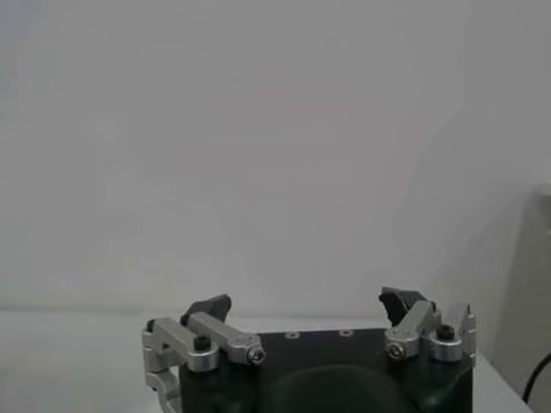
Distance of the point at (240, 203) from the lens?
approximately 0.563 meters
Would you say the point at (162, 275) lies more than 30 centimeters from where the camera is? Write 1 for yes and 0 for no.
1
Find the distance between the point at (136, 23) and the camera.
approximately 0.517 meters
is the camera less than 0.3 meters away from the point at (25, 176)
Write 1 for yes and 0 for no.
0
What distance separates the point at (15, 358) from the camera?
approximately 0.451 meters
